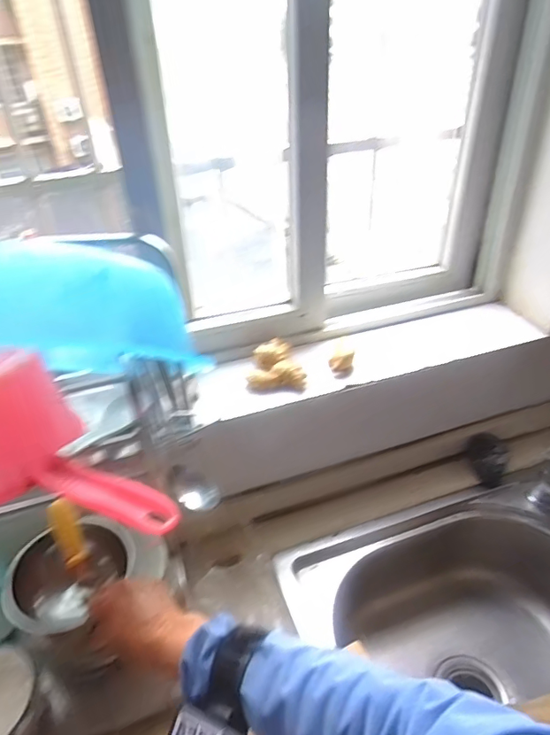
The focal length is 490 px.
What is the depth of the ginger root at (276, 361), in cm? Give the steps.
Edges: (246, 377), (306, 376)
Actual span ≈ 9.2 cm
Apparent span = sqrt((306 - 246)^2 + (377 - 376)^2) = 60 px
Depth = focal length * actual span / apparent span = 490 * 9.2 / 60 = 75.1 cm
